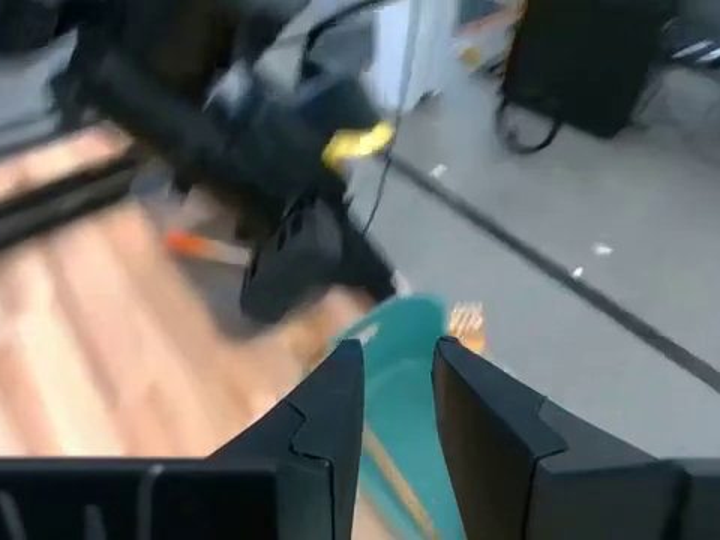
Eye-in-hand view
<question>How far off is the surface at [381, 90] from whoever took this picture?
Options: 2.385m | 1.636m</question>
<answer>2.385m</answer>
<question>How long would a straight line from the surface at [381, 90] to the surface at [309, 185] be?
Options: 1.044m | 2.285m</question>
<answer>2.285m</answer>
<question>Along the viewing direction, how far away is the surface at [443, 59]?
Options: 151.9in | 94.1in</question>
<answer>94.1in</answer>
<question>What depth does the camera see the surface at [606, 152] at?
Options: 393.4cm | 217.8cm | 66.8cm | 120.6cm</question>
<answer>217.8cm</answer>
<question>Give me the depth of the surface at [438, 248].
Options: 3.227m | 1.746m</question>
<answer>1.746m</answer>
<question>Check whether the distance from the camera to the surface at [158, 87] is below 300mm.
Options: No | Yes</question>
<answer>Yes</answer>
